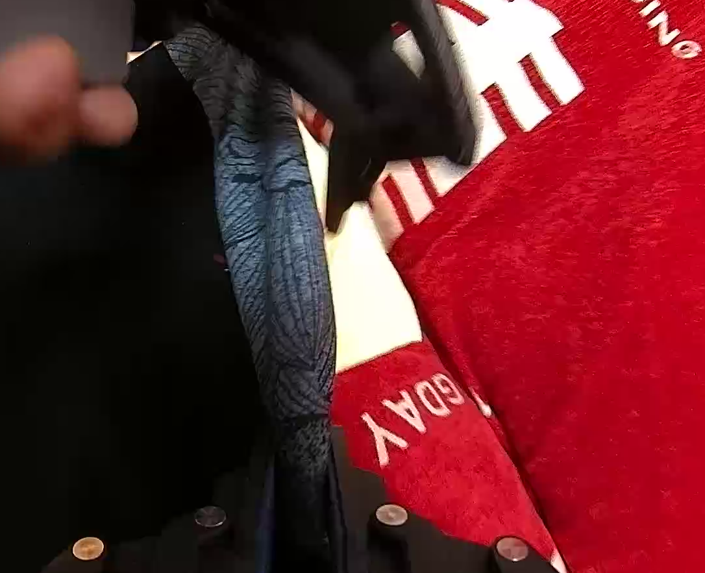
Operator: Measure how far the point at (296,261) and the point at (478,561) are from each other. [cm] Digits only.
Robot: 9.1
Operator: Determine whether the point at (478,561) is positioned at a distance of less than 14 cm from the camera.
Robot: yes
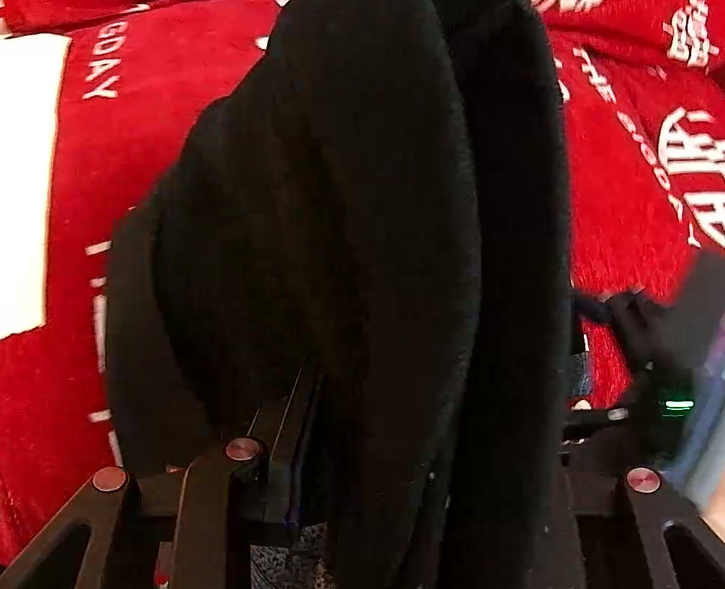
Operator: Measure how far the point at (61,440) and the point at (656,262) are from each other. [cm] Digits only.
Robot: 55.0
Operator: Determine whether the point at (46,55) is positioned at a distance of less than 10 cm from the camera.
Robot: no
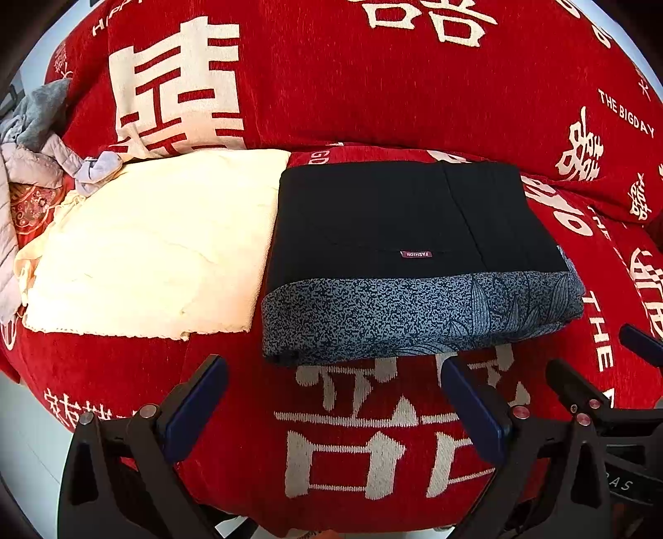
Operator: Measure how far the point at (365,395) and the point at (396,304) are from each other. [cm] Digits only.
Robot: 7.5
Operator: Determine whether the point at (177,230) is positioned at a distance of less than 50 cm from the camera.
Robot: yes
